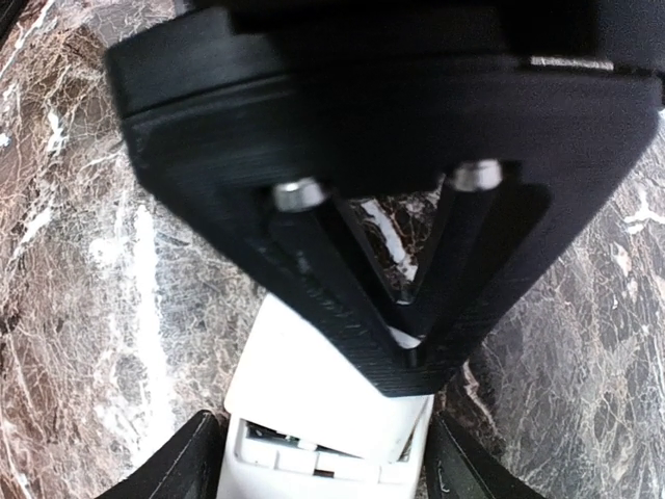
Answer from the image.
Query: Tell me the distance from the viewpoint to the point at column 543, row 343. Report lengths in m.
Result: 0.110 m
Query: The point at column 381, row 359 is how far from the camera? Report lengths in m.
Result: 0.071 m
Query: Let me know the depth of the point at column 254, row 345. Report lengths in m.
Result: 0.087 m
